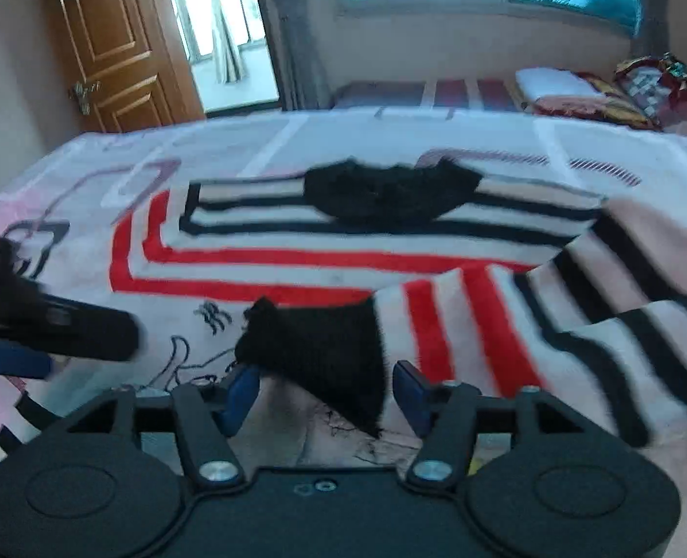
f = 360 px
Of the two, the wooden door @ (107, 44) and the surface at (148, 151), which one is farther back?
I'd go with the wooden door @ (107, 44).

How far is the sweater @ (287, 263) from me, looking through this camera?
The depth is 10.0 in.

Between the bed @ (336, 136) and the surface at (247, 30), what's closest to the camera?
The bed @ (336, 136) sits closer.

